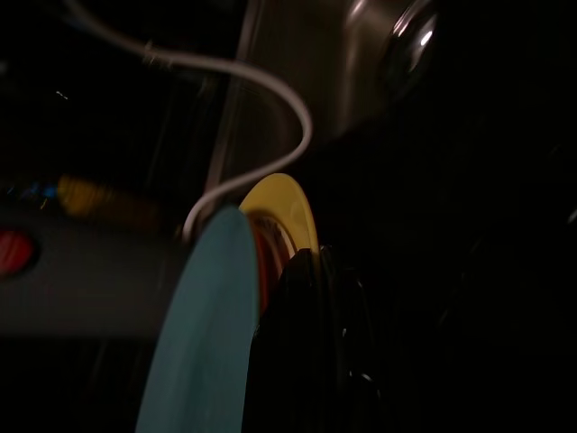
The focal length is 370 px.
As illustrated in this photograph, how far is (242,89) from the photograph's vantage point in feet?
1.730

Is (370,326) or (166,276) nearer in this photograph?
(370,326)

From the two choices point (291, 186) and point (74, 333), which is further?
point (74, 333)

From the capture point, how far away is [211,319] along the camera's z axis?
0.203 m

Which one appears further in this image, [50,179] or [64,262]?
[50,179]

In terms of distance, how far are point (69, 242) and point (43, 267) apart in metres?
0.030

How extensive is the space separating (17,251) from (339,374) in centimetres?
33.6

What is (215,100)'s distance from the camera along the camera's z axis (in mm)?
555

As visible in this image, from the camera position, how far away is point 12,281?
0.964 ft

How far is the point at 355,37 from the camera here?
0.631 m

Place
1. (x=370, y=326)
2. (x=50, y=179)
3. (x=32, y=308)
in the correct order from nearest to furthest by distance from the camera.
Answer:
1. (x=370, y=326)
2. (x=32, y=308)
3. (x=50, y=179)

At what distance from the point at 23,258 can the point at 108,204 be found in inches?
6.99

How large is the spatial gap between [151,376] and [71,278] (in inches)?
5.70

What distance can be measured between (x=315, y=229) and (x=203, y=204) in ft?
1.136

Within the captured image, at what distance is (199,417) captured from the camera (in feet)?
0.607

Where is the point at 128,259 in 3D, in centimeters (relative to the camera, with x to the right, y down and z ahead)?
(-15.8, 4.5, 35.2)

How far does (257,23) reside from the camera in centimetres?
56.0

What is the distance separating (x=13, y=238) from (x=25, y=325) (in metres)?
0.073

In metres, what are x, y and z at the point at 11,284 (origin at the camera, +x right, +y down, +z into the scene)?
(-0.227, 0.058, 0.293)

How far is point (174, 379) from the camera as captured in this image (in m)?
0.214

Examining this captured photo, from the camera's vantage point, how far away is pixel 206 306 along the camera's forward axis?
0.213m

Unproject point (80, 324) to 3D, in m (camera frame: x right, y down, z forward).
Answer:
(-0.189, 0.100, 0.324)

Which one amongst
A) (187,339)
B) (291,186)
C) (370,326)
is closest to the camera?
(370,326)
